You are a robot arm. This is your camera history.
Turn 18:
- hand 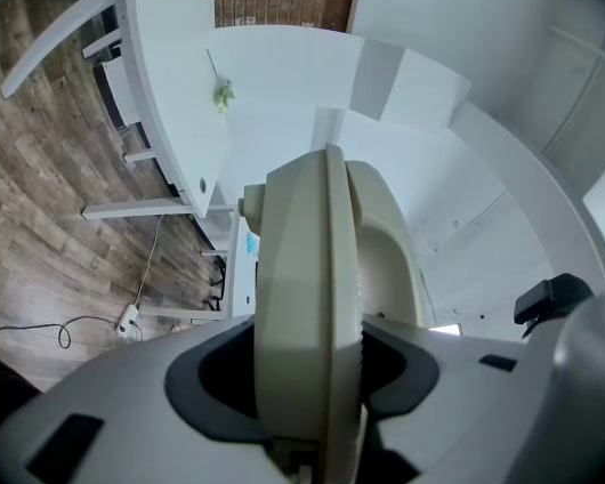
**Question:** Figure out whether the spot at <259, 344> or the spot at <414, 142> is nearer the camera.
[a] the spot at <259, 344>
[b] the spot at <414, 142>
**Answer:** a

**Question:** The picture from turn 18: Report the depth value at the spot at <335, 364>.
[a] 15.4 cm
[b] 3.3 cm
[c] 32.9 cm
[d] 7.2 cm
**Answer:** d

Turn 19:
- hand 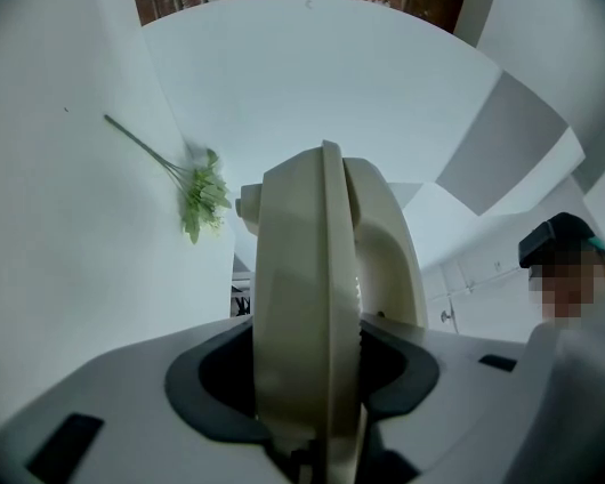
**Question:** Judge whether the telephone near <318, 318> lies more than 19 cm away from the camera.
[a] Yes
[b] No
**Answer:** b

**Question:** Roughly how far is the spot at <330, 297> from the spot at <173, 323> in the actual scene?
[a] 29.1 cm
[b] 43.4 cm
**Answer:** a

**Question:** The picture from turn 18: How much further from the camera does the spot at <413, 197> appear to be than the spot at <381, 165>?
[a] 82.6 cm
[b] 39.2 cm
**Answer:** b

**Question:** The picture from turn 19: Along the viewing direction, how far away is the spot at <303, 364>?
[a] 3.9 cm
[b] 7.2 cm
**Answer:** b

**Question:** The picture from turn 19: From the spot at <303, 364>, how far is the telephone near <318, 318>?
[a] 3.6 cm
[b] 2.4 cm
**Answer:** b

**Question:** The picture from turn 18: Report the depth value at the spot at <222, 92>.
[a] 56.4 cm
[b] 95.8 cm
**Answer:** a

